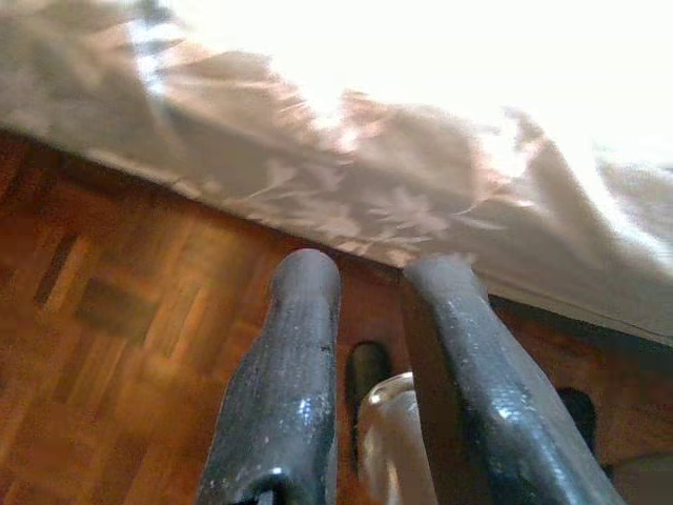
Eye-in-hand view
(1) Checking: how far is the wood floor at <117, 317> from my camera right now? Use a full sentence.
Solution: The range from the camera to the wood floor at <117, 317> is 71.3 centimeters.
(2) Can you tell if the surface at <255, 178> is closer to the camera than the surface at <93, 432>? Reply YES or NO.
Solution: YES
(3) How far is the surface at <255, 178> located from the surface at <632, 293>? Use a full sentence.
Solution: The straight-line distance between the surface at <255, 178> and the surface at <632, 293> is 30.9 centimeters.
(4) How far do you reckon the surface at <461, 227> is from the wood floor at <117, 317>? Use a full sentence.
Solution: The direct distance between the surface at <461, 227> and the wood floor at <117, 317> works out to 61.6 centimeters.
(5) How far is the surface at <93, 432> to the surface at <625, 206>? Use a full sentence.
Solution: In the real scene, the surface at <93, 432> and the surface at <625, 206> are separated by 78.7 centimeters, point to point.
(6) Looking at this photo, what's the depth of the surface at <27, 27>? Use a full sentence.
Solution: The z-distance from the camera to the surface at <27, 27> is 30.3 centimeters.
